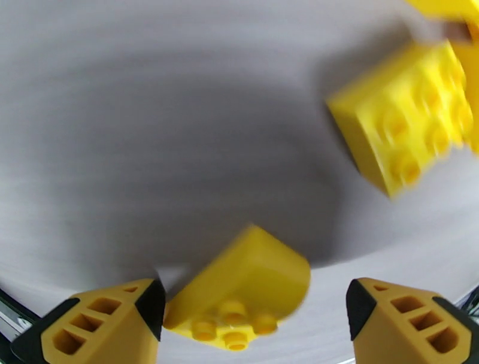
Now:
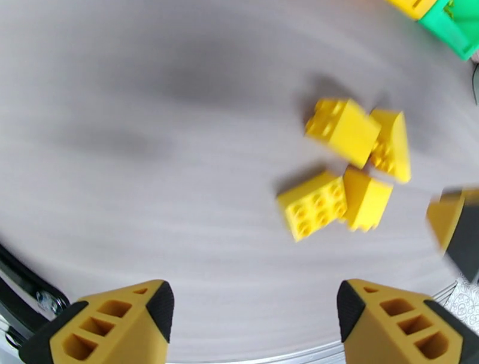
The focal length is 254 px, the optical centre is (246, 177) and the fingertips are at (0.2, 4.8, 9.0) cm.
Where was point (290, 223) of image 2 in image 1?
[373, 152]
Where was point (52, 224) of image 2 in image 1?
out of view
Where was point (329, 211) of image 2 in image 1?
[445, 123]
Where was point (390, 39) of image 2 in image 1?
out of view
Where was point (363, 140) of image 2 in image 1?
out of view
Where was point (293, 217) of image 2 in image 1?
[377, 138]
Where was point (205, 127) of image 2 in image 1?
out of view
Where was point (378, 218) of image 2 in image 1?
out of view
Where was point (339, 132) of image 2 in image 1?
out of view
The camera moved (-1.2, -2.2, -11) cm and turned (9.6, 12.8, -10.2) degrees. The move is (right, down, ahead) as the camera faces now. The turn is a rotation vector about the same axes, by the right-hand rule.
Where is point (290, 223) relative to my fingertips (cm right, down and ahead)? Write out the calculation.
Match in image 1: (373, 152)
Lens distortion: too large to triangulate
Depth ≈ 17.9 cm
Right of the camera = (x - centre x) * depth / focal length = (290 - 246) * 17.9 / 254 = 3.1 cm
Down from the camera = (y - centre y) * depth / focal length = (223 - 177) * 17.9 / 254 = 3.2 cm
From the fingertips = (right, down, depth) - fingertips = (3.1, 3.2, 17.9) - (0.2, 4.8, 9.0) = (2.9, -1.6, 8.9) cm
Is that point where the fingertips would close? no
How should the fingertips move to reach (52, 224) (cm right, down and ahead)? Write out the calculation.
Match in image 1: out of view, so can't triangulate
Depth ≈ 13.6 cm
Right of the camera ≈ -14.1 cm
Down from the camera ≈ 3.4 cm
From the fingertips = (right, down, depth) - fingertips = (-14.1, 3.4, 13.6) - (0.2, 4.8, 9.0) = (-14.3, -1.4, 4.6) cm
Is that point where the fingertips would close? no
